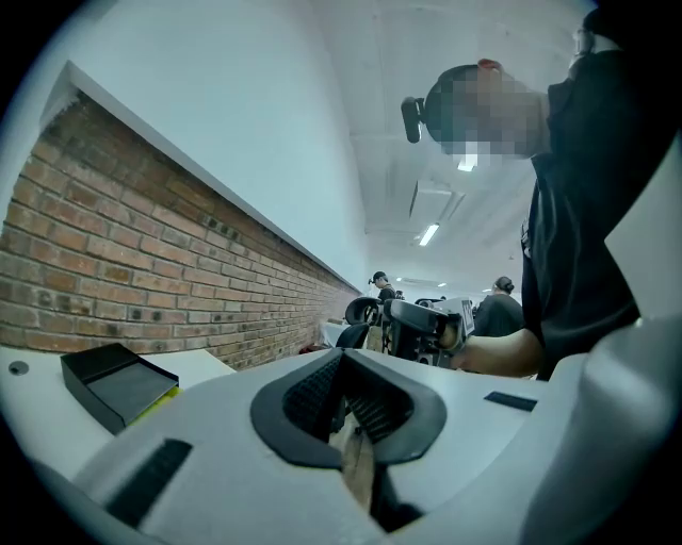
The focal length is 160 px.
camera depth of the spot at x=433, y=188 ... 2.15 m
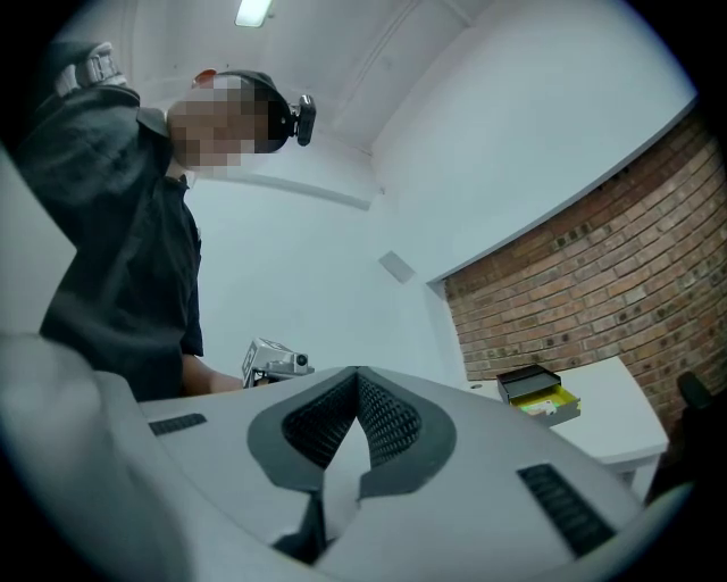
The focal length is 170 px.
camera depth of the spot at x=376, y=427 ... 0.08 m
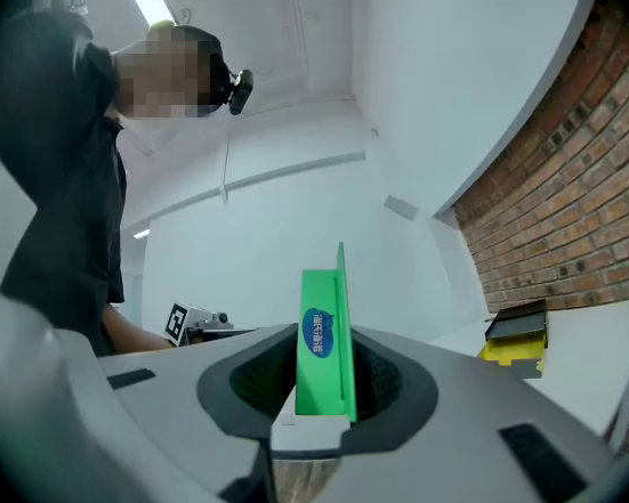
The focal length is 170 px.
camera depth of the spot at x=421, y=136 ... 0.78 m
